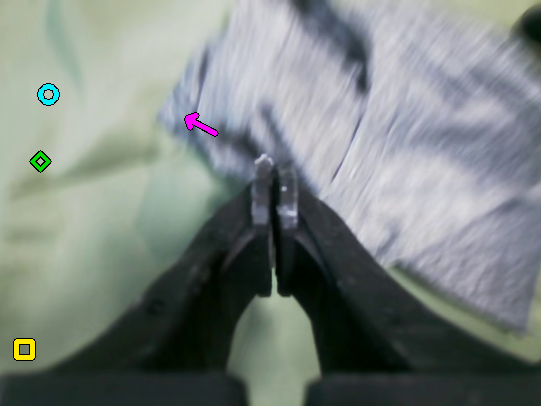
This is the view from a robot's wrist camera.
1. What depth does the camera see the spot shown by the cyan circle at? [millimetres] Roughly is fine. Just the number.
187
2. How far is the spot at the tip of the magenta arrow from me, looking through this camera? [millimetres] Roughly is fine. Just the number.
197
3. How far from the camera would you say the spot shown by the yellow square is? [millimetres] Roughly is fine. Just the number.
160
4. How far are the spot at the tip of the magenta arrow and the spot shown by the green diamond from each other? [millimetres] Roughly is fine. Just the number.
87
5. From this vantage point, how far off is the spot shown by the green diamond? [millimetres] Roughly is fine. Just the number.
179
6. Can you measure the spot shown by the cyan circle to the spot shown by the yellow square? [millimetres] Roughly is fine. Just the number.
145
